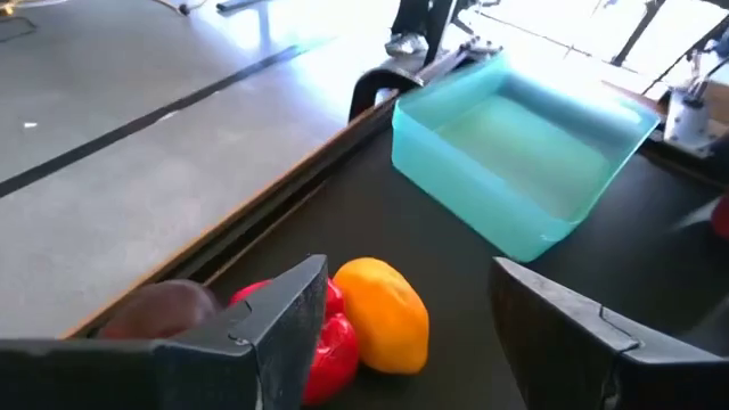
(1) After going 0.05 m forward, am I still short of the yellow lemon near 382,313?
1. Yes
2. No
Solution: 1
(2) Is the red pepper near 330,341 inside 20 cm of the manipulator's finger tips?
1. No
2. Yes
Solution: 2
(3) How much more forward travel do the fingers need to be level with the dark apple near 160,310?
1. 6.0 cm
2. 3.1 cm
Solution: 1
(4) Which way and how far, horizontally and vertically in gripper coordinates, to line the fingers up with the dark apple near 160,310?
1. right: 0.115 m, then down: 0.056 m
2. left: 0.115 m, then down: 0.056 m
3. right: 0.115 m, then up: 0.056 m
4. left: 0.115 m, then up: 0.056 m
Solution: 2
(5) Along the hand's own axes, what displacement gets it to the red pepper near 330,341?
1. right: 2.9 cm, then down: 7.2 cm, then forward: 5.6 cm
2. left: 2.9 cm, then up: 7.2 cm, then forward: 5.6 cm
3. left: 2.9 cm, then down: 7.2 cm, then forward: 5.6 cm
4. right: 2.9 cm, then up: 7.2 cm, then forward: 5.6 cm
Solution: 3
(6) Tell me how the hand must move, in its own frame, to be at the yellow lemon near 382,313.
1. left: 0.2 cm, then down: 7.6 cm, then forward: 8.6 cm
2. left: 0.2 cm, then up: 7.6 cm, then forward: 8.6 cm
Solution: 1
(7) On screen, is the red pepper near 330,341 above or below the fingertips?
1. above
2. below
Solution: 2
